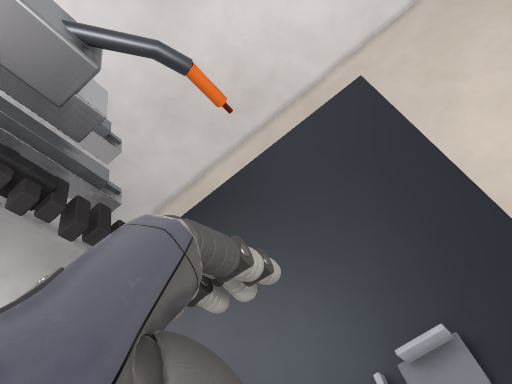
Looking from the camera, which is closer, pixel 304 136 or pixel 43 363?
pixel 43 363

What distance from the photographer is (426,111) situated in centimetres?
195.2

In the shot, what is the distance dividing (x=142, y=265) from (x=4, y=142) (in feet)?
4.80

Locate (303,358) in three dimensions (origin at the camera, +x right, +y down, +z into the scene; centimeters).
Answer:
(9.2, 32.2, 79.3)

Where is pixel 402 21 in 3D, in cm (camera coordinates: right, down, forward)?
(86.4, -100.6, 241.9)

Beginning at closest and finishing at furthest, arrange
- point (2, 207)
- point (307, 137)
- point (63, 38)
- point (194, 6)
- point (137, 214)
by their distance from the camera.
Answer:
point (307, 137) < point (63, 38) < point (194, 6) < point (2, 207) < point (137, 214)

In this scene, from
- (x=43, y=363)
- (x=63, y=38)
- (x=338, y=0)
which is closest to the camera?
(x=43, y=363)

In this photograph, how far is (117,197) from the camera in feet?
5.26

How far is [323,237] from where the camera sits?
3.018 ft

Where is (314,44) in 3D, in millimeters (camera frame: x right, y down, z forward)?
(349, -881, 2448)

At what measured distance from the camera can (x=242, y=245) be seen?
0.18m

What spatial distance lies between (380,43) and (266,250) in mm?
1898

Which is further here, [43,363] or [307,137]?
[307,137]

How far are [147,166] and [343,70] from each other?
1389 millimetres

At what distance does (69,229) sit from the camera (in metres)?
1.34

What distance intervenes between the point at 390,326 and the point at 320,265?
0.20 metres

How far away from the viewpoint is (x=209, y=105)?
99.64 inches

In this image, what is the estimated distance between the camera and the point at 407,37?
2.32m

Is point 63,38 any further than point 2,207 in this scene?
No

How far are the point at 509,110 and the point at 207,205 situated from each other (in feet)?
4.36

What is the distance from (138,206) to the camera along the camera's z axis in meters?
2.89

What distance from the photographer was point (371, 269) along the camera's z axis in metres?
0.81

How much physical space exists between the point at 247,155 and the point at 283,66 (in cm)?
59.2
